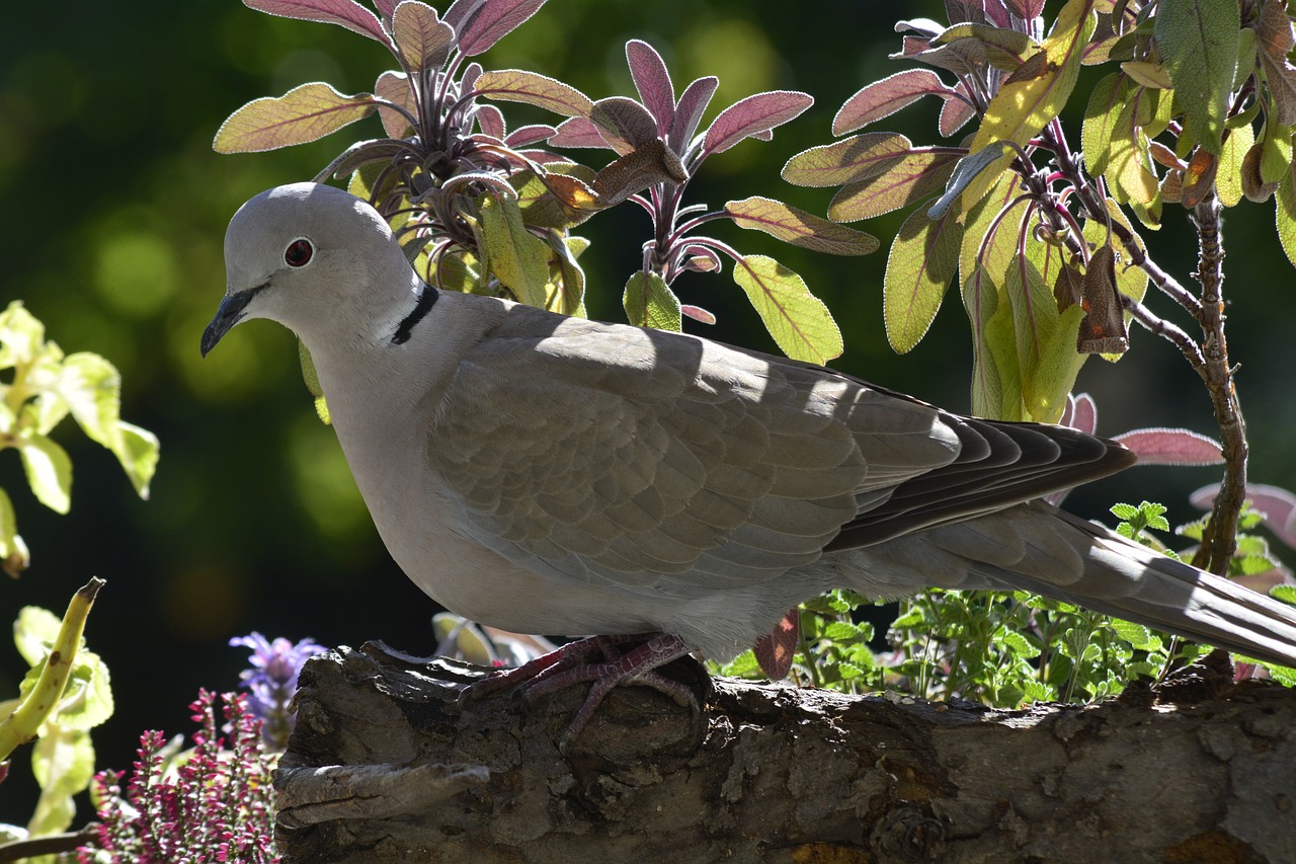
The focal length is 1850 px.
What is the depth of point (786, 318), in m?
0.541
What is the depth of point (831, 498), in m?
0.479
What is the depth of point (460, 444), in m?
0.487
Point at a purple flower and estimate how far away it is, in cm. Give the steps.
Position in the image: (273, 682)
Endpoints: (272, 748), (275, 640)
Apparent size = sqrt((275 - 272)^2 + (748 - 640)^2) = 108 px
Real size: about 3.2 cm
Distance from the camera = focal length * real size / apparent size = 1850 * 3.2 / 108 = 54.8 cm
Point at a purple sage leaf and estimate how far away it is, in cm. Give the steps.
Position in the image: (291, 119)
Endpoints: (213, 142), (373, 97)
Apparent size = sqrt((373 - 213)^2 + (142 - 97)^2) = 166 px
Real size: about 4.6 cm
Distance from the camera = focal length * real size / apparent size = 1850 * 4.6 / 166 = 51.3 cm
